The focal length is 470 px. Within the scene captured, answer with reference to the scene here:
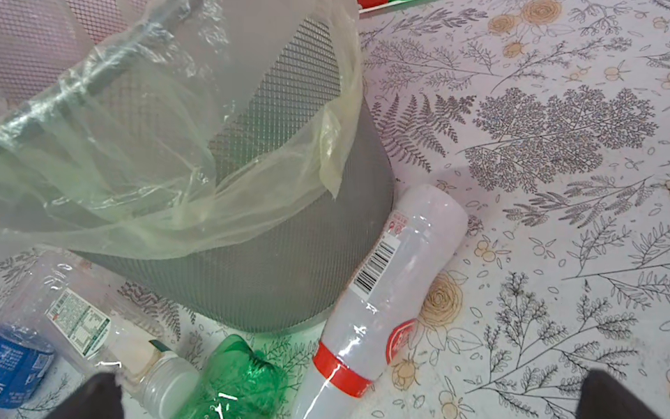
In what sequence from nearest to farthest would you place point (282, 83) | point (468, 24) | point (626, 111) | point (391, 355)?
1. point (282, 83)
2. point (391, 355)
3. point (626, 111)
4. point (468, 24)

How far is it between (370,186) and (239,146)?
0.504 feet

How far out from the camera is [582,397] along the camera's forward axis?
100 millimetres

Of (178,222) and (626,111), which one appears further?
(626,111)

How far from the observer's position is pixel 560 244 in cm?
35.7

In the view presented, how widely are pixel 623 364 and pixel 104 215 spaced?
0.31 meters

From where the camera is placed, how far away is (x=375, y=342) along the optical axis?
33.3 centimetres

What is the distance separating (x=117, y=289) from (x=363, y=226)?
0.29 metres

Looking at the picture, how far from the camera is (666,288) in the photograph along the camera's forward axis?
318 millimetres

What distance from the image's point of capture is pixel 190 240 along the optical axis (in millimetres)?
225

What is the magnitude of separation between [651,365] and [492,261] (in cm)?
11.5

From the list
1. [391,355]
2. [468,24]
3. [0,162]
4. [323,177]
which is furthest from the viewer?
[468,24]

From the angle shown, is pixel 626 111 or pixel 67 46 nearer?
pixel 67 46

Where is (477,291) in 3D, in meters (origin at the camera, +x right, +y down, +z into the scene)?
(0.109, 0.056, 0.367)

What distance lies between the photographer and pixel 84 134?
0.17 metres

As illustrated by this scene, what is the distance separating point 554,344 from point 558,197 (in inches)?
4.21

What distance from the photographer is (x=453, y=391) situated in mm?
343

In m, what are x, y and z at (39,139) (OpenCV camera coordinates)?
(-0.104, -0.024, 0.167)

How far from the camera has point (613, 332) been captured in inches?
12.58

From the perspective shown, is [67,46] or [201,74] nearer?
[201,74]

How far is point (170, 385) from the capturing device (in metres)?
0.38

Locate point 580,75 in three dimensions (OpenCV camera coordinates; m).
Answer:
(0.227, -0.116, 0.413)

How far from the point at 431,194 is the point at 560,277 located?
0.356ft
